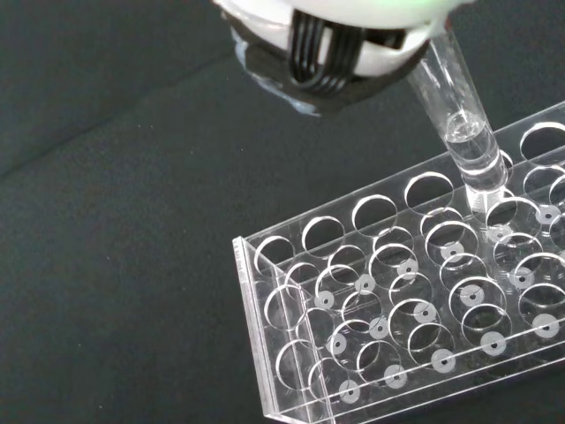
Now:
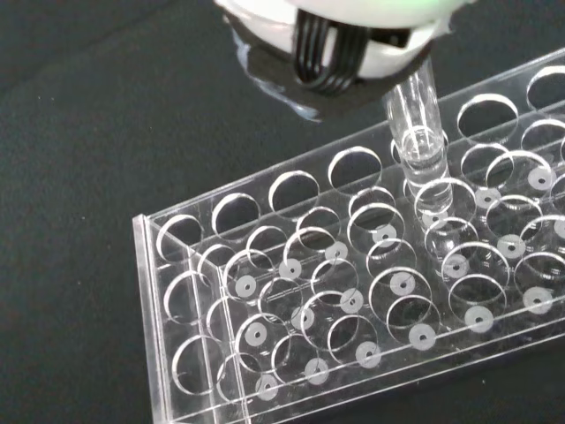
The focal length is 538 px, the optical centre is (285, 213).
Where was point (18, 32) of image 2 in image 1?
[120, 65]
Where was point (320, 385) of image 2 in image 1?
[399, 389]
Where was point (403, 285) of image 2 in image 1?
[472, 297]
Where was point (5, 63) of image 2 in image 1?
[109, 93]
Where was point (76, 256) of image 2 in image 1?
[178, 266]
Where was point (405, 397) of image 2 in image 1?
[477, 400]
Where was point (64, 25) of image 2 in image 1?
[159, 58]
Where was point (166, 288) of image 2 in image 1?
[265, 300]
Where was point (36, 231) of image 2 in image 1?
[143, 244]
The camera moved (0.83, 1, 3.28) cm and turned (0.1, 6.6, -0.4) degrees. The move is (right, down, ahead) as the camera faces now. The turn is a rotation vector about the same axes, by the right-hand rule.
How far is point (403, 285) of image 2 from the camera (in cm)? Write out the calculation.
Match in image 1: (472, 297)
Lens distortion: small
With the camera's turn undone = (472, 297) rotated by (-0.1, -6.6, 0.4) degrees = (404, 296)
Disparity in y = 296 - 285 = 11 px
Pixels from centre = 296 - 213 = 83 px
Depth = (focal length · move down - pixels from centre · move ahead) / disparity = (538 · 1 - 83 · 3.28) / 11 = (538 - 272.24) / 11 = 265.76 / 11 = 24.2 cm
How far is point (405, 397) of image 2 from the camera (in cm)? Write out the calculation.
Match in image 1: (477, 400)
Lens distortion: small
With the camera's turn undone = (477, 400) rotated by (-0.1, -6.6, 0.4) degrees = (408, 396)
Disparity in x = 408 - 405 = 3 px, too small to triangulate
Depth by eye ≈ 22.3 cm
